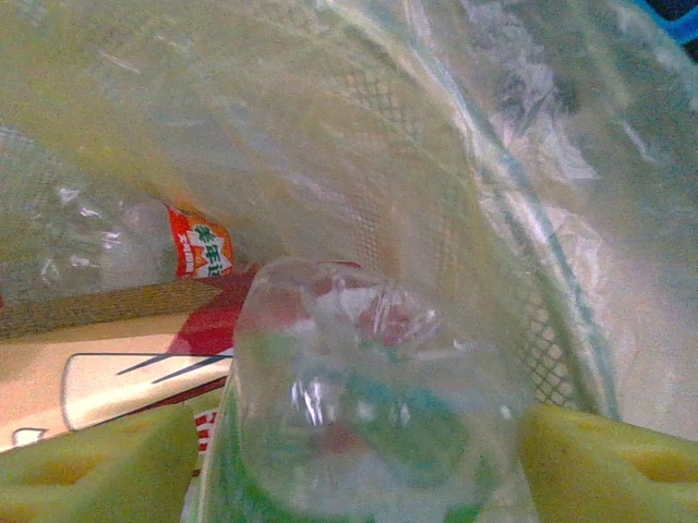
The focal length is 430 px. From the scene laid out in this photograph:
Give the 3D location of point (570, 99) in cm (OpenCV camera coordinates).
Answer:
(4.1, -3.1, 7.8)

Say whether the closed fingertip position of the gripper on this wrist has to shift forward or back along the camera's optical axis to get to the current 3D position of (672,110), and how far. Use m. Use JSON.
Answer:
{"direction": "back", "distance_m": 0.022}

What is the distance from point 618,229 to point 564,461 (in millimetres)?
44

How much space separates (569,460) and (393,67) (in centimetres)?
8.5

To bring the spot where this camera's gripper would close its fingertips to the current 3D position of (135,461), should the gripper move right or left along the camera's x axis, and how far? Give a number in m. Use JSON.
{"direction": "left", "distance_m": 0.036}

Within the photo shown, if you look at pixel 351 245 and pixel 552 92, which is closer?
pixel 552 92

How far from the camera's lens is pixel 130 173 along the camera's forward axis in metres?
0.190

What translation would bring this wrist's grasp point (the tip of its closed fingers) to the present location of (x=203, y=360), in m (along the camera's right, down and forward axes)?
(-0.044, -0.007, 0.030)

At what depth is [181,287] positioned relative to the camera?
6.18 inches

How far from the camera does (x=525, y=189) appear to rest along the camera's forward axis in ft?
0.290

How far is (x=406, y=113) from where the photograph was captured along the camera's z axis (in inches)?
3.91

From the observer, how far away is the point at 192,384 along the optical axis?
0.122 meters

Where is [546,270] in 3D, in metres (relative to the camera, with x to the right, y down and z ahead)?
(0.042, 0.001, 0.092)

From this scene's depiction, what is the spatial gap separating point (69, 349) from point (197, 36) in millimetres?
93

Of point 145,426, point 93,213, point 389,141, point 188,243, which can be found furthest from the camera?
point 188,243

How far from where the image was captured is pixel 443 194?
10.5cm

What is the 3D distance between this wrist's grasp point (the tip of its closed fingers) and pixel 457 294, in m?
0.047

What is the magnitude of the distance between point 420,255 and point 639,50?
0.235 feet

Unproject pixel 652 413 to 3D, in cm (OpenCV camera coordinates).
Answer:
(5.9, 2.9, 8.2)

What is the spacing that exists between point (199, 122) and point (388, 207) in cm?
7.6

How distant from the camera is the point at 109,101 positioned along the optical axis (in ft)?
0.468

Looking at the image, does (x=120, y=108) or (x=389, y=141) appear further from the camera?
(x=120, y=108)

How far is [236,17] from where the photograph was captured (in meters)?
0.104

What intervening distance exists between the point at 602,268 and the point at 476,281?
0.100 ft

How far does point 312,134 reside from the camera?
5.13 inches

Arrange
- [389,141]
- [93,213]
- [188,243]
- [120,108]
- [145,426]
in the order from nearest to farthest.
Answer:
[145,426]
[389,141]
[120,108]
[93,213]
[188,243]
